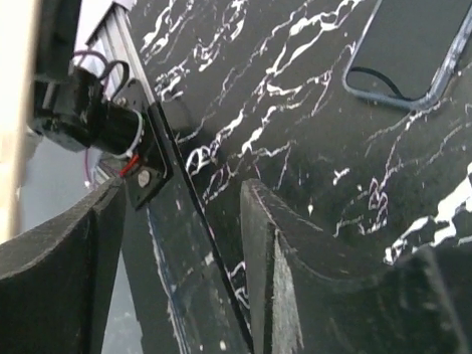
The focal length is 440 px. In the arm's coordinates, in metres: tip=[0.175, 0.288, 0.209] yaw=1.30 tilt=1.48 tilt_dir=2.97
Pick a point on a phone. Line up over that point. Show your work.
Phone: at (402, 64)
Going straight down, the gripper lands at: (416, 280)
Offset right in the picture: about 0.034 m (measured parallel to the ground, though from here the point appears left of the landing spot)
Offset up in the picture: about 0.141 m
Picture right, in the arm's axes = (cos(yaw), sin(yaw)) = (cos(1.30), sin(1.30)) = (0.267, 0.964)
Picture up, in the arm's axes = (-sin(yaw), cos(yaw)) = (-0.964, 0.267)
Move = offset right * picture right + offset up * picture up = 0.034 * (0.267, 0.964) + 0.141 * (-0.964, 0.267) = (-0.127, 0.070) m
Goal = tip + move = (0.175, 0.288) + (-0.127, 0.070) = (0.048, 0.358) m
Distance to move = sqrt((-0.127)^2 + 0.070^2) = 0.145 m
Lined up to begin with (within 0.02 m)? 0.145 >= 0.02, so no
